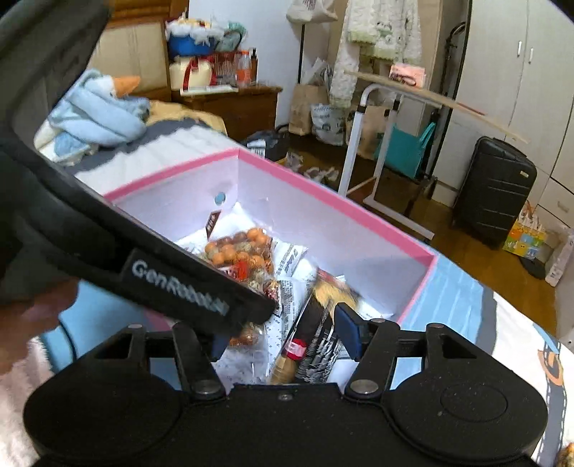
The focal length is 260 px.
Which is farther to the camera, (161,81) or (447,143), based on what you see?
(447,143)

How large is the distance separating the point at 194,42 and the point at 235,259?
1047 mm

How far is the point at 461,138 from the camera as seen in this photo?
1127 millimetres

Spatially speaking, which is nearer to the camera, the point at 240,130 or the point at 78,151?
the point at 78,151

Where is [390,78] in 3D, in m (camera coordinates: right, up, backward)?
(0.365, 0.585, -0.732)

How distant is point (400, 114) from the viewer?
4.548 feet

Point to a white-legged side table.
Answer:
(394, 93)

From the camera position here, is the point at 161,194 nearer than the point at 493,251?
Yes

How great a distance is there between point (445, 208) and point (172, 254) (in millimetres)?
1671

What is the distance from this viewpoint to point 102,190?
455 mm

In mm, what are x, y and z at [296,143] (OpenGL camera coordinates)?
(82, 684, -1648)

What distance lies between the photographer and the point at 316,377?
216 millimetres

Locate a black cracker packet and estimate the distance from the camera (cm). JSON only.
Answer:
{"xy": [316, 334], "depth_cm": 22.5}

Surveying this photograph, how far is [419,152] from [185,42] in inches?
48.09

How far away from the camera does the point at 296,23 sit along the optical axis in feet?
4.05

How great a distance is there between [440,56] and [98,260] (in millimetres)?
1787

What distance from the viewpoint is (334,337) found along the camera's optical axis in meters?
0.23

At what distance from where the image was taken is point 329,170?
142.9 cm

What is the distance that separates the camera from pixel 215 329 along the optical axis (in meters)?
0.09
